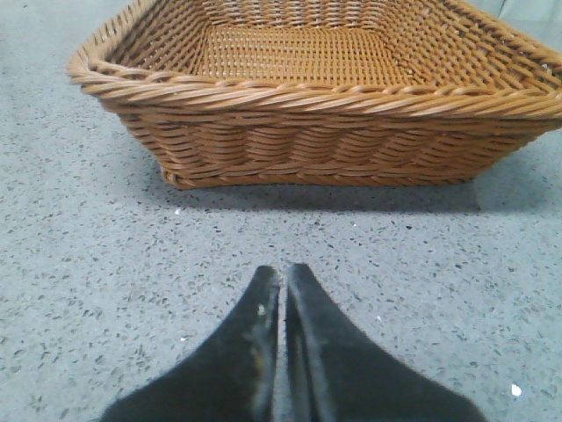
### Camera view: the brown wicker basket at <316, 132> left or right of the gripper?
Going by the photo, right.

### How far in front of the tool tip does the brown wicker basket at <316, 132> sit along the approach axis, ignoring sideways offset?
About 9.0 cm along the axis.

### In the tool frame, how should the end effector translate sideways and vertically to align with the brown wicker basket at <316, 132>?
Go 1.7 cm to the right and 3.0 cm up.

